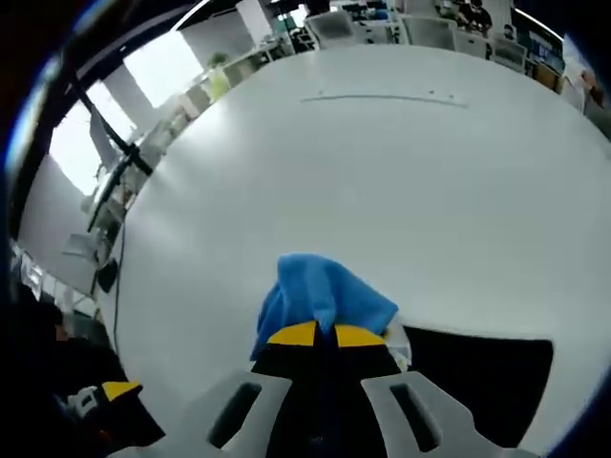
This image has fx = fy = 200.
### Tell me the distance from the camera to the spot at (x=460, y=322). Measure in centimetres.
roughly 10.5 centimetres

### Tell me the distance from the camera to the blue cloth near (x=326, y=291). Measure in centimetres.
roughly 11.8 centimetres

### Tell me the distance from the camera to the spot at (x=170, y=129). Measure in centimetres.
roughly 297.1 centimetres

### Tell me the distance from the camera to the spot at (x=257, y=160). Measure in centimetres.
roughly 25.5 centimetres

### Tell me the distance from the camera to the spot at (x=294, y=167). Measure in centimetres.
roughly 22.4 centimetres

### Tell me the distance from the camera to the spot at (x=434, y=158). Measure in centimetres.
roughly 17.5 centimetres

### For this image, determine the depth of the spot at (x=385, y=223). Measure in centimetres.
roughly 15.9 centimetres

### I want to know how far the spot at (x=421, y=229) is from the camera. Measure in centimetres.
roughly 14.7 centimetres

